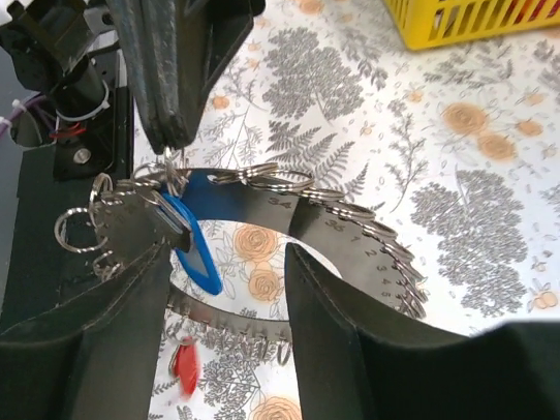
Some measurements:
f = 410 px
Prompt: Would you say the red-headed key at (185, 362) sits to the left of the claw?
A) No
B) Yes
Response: B

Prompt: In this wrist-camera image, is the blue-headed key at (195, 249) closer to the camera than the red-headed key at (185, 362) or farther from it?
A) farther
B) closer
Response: B

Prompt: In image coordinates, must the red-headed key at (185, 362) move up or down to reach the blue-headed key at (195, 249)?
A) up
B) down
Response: A

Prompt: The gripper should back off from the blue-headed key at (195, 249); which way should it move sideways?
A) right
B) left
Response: A

